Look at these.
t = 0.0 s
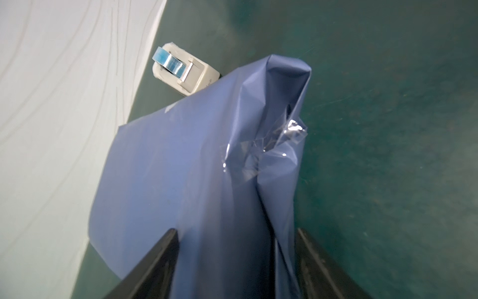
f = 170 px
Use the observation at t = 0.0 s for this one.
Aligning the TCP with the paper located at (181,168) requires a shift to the left.
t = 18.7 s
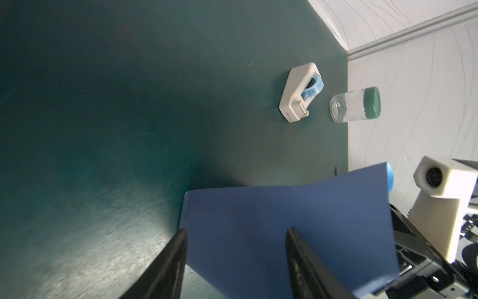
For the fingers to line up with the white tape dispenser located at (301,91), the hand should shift 0.138 meters right.
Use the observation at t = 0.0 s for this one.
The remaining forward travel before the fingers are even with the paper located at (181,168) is 0.032 meters.
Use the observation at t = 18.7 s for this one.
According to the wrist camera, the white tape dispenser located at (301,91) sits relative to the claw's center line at 0.024 meters up.
